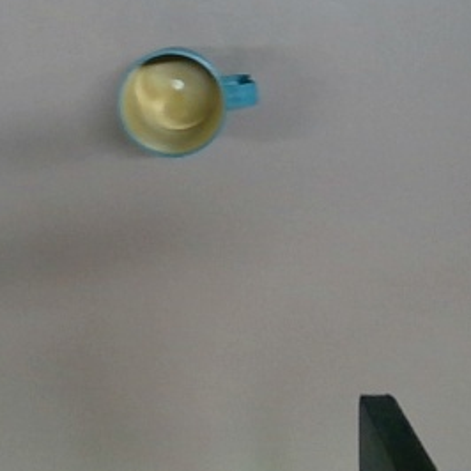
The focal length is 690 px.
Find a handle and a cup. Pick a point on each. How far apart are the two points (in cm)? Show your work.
Handle: pixel (239, 87), depth ~ 55.6 cm
Cup: pixel (176, 100), depth ~ 59.8 cm
Gap in the image plane ~ 5.4 cm
Depth gap = 59.8 - 55.6 = 4.2 cm
Straight-line distance = sqrt(gap in the image plane**2 + depth gap**2) = sqrt(5.4**2 + 4.2**2) = 6.8 cm
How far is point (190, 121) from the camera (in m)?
0.599
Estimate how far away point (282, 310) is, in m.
0.650
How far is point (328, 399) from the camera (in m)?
0.670
